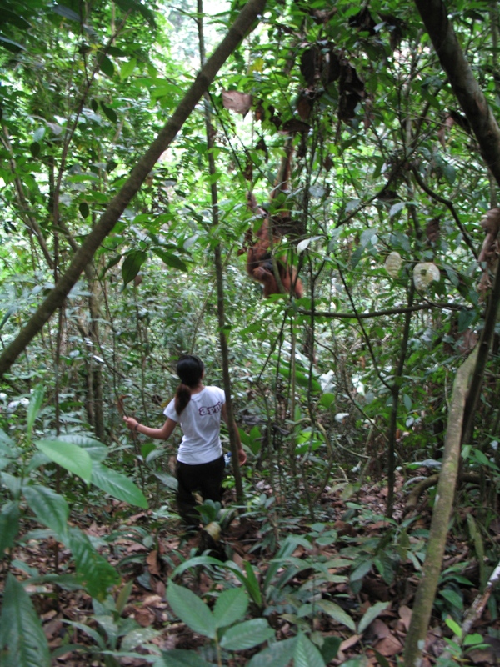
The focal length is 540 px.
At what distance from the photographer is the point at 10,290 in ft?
13.3

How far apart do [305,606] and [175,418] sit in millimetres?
1834

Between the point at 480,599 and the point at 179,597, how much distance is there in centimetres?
140

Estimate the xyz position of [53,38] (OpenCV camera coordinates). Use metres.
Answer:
(-1.31, -1.97, 3.61)

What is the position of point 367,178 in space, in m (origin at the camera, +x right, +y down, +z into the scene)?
(0.96, -1.26, 4.39)

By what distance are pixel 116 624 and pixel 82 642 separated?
0.31 metres

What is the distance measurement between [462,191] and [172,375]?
299 cm

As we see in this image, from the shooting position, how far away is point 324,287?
5676 mm

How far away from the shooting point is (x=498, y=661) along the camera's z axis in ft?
6.64

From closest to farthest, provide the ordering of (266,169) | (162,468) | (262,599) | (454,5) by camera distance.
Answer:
(262,599), (454,5), (266,169), (162,468)

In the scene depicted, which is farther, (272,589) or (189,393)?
(189,393)

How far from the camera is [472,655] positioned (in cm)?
204

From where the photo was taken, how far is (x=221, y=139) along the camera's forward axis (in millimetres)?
3199

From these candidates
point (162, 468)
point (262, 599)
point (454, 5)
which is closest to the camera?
point (262, 599)

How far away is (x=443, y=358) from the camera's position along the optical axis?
3.13 metres

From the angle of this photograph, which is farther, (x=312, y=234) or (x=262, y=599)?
(x=312, y=234)

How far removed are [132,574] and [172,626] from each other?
55cm

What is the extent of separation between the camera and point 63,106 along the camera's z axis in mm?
3797

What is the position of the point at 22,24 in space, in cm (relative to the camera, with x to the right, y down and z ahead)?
(-77, -104, 182)

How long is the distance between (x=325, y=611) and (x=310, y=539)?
2.53 feet

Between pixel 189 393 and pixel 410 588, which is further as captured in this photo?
pixel 189 393

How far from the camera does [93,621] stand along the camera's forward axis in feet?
7.00

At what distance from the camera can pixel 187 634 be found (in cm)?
209
